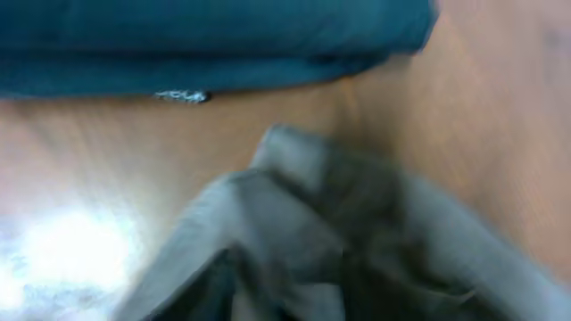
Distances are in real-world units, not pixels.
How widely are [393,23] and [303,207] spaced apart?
0.122 metres

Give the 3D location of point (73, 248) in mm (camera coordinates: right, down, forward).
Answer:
(-122, 50, 164)

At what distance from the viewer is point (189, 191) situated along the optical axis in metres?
0.184

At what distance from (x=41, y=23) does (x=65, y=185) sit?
0.381ft

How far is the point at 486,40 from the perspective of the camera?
26.9 centimetres

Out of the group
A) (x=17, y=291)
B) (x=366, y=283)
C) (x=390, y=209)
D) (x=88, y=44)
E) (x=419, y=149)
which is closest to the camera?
(x=366, y=283)

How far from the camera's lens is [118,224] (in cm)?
17.1

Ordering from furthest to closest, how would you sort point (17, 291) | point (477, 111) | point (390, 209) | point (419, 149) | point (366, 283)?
1. point (477, 111)
2. point (419, 149)
3. point (390, 209)
4. point (17, 291)
5. point (366, 283)

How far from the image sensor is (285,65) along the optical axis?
6.45 inches

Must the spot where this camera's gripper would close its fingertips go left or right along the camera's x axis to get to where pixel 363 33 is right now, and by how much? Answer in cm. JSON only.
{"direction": "right", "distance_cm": 4.1}

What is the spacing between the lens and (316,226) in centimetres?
19.5

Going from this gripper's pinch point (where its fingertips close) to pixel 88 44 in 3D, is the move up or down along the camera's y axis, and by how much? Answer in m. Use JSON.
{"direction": "up", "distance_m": 0.072}

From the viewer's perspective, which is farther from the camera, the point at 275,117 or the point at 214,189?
the point at 275,117

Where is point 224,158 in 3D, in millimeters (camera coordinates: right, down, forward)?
(-42, -2, 193)

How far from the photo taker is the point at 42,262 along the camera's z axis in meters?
0.159

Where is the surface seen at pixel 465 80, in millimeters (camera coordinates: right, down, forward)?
(158, -71, 255)

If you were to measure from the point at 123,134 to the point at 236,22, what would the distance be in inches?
4.44

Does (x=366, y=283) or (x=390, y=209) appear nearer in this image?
(x=366, y=283)

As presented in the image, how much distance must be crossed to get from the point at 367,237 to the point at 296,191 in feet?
0.201

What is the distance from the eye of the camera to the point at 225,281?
0.085 meters

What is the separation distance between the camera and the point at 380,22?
0.504 ft

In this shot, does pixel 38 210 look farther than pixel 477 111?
No

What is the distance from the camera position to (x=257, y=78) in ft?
0.544

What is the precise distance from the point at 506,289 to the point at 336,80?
0.210 meters

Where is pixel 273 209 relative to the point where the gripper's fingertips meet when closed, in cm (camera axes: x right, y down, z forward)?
(-0.8, -0.2, 9.4)

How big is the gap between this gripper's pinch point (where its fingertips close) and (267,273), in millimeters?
95

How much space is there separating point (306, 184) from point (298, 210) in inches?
0.75
